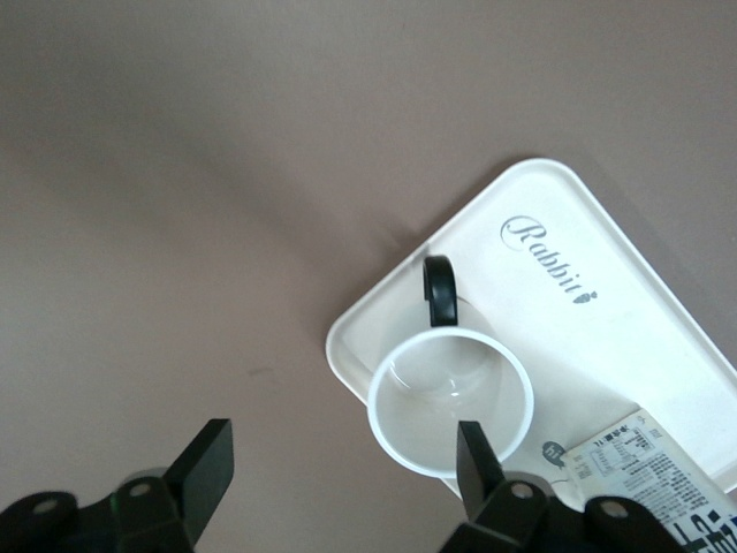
Determine whether the cup seen at (446,373) is within 33 centimeters of the end-effector fingertips. Write 1 for yes and 0 for no.
1
